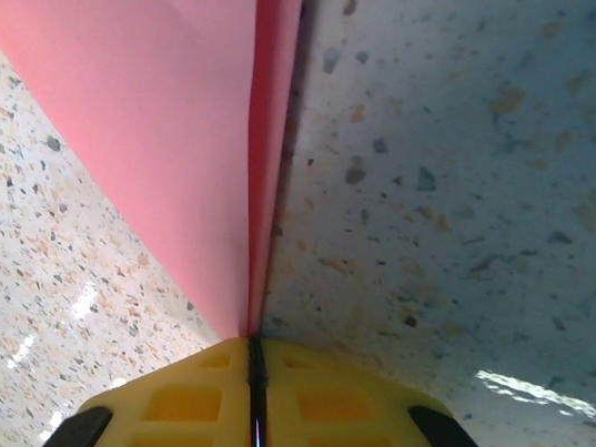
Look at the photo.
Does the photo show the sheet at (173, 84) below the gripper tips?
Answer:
No.
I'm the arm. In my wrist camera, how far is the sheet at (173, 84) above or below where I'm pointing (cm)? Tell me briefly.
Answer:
Should be 5.8 centimetres up.
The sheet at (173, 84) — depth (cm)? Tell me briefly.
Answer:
Roughly 7.0 centimetres from the viewpoint.
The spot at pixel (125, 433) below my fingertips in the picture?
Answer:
Yes.
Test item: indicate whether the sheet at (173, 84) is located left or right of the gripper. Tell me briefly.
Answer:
Left for the sheet at (173, 84).
